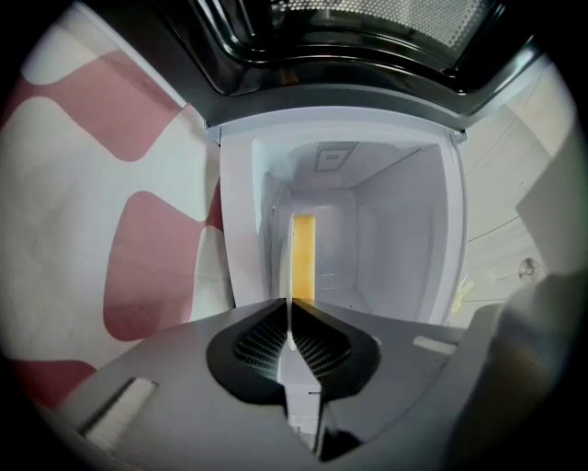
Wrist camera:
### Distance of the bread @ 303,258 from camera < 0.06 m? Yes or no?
No.

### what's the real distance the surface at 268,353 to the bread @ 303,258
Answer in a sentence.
In the real scene, the surface at 268,353 and the bread @ 303,258 are separated by 82 mm, point to point.

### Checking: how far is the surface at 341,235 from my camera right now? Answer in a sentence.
The camera is separated from the surface at 341,235 by 352 mm.

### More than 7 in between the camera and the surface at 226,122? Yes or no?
No.

